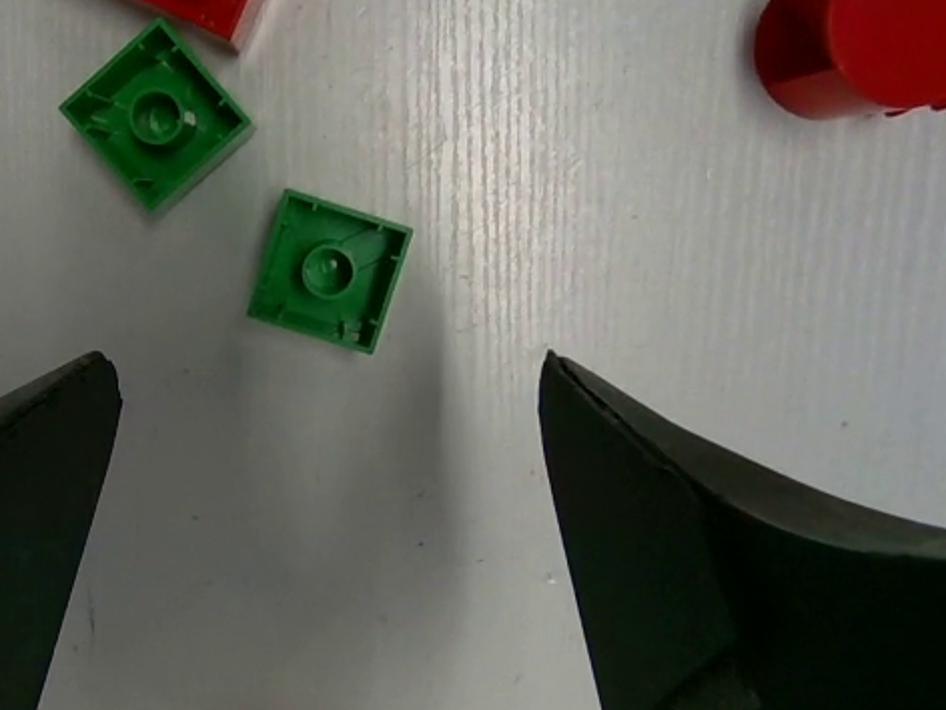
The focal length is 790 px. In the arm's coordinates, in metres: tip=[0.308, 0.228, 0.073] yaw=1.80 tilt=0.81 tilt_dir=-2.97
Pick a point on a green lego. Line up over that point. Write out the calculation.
Green lego: at (333, 269)
Going straight down, the gripper lands at: (322, 343)
Offset right in the image ≈ 0.003 m
Offset up in the image ≈ 0.017 m
Image right, in the arm's axes = (cos(yaw), sin(yaw)) = (cos(1.80), sin(1.80)) = (-0.227, 0.974)
Image up, in the arm's axes = (-sin(yaw), cos(yaw)) = (-0.974, -0.227)
Move = offset right × image right + offset up × image up = 0.003 × (-0.227, 0.974) + 0.017 × (-0.974, -0.227) = (-0.017, -0.001) m
Goal = tip + move = (0.308, 0.228) + (-0.017, -0.001) = (0.291, 0.227) m
Distance to move = √((-0.017)² + (-0.001)²) = 0.017 m
Lined up before the move (within 0.02 m)? 0.017 < 0.02, so yes
